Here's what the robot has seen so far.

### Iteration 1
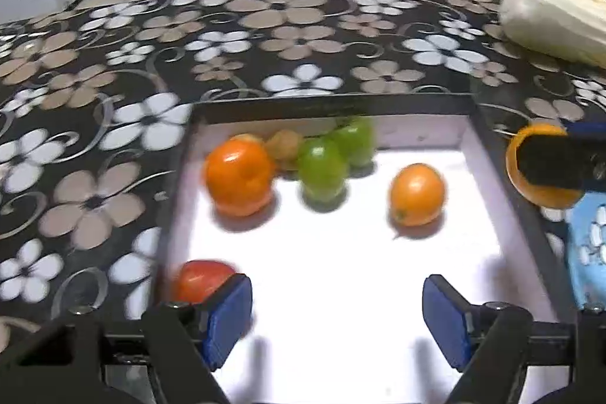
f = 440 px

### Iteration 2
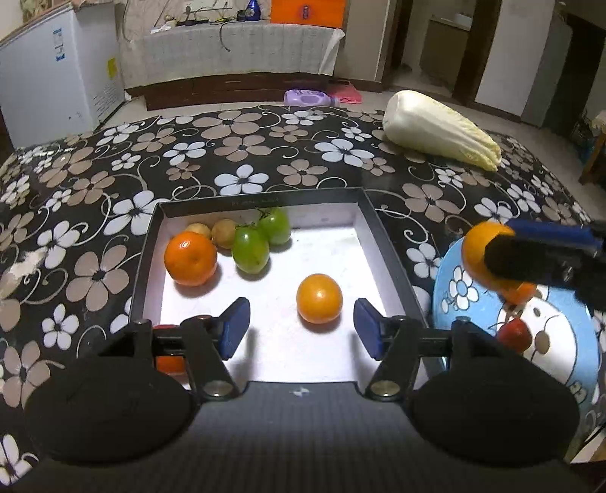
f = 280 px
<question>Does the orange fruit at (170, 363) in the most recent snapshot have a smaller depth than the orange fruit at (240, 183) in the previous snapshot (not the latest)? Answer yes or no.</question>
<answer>yes</answer>
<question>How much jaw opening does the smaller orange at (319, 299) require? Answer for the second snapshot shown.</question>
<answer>~0.029 m</answer>
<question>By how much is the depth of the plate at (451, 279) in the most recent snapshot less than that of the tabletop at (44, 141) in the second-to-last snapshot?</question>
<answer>0.071 m</answer>
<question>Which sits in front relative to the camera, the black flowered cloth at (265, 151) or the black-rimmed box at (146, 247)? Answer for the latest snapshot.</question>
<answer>the black-rimmed box</answer>
